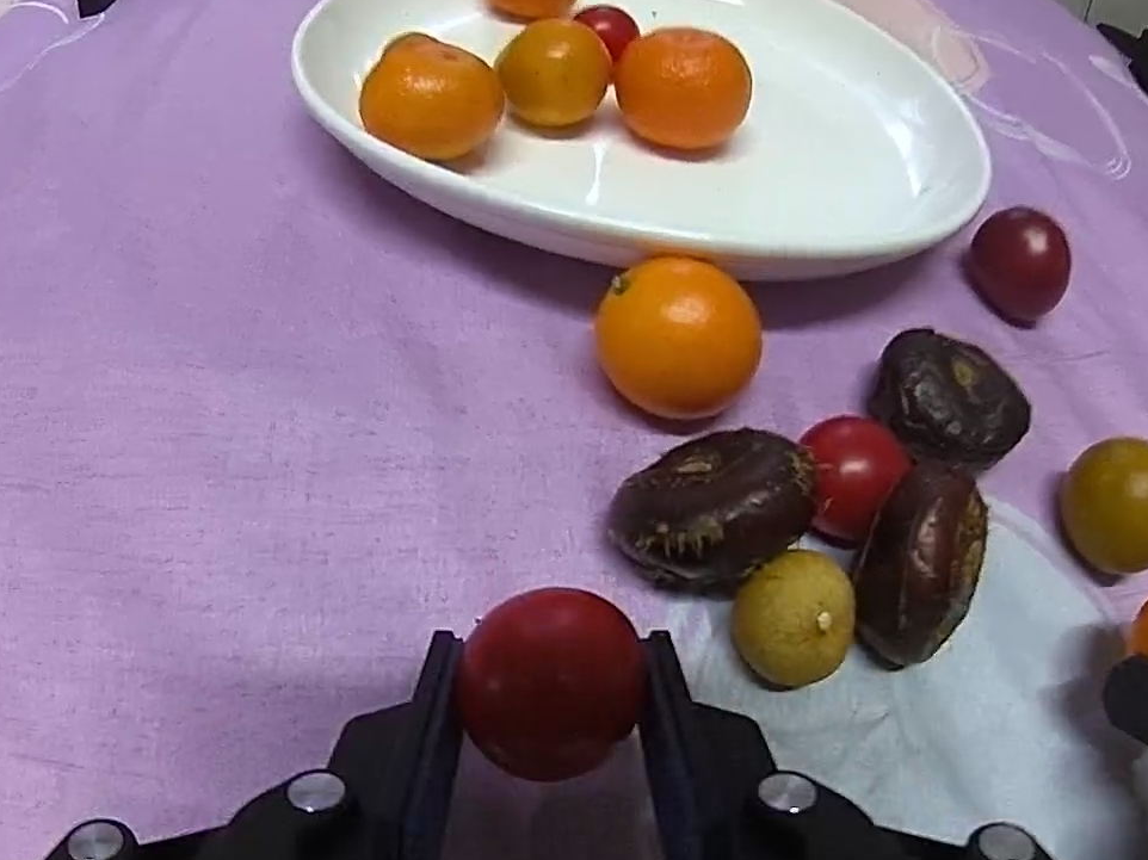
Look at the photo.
### If pixel rows were numbered from the bottom of the photo upward, which of the orange near x=680, y=338 or the red tomato near x=548, y=688 would sit on a lower-numbered row?
the red tomato

### From this camera angle, which side of the dull green-brown round fruit near x=794, y=618 should you search to find the red tomato near x=548, y=688: right or left?
left

### Would the lens need a shorter focus distance for the red tomato near x=548, y=688 than for the orange near x=680, y=338?
yes

### To keep a tool well away from the dull green-brown round fruit near x=794, y=618, on which side of the red tomato near x=548, y=688 should it wait, left or right in the image?
left

### If you ran np.fliplr on the photo, which side would the white plate near x=859, y=160 appear on, right or left?
left

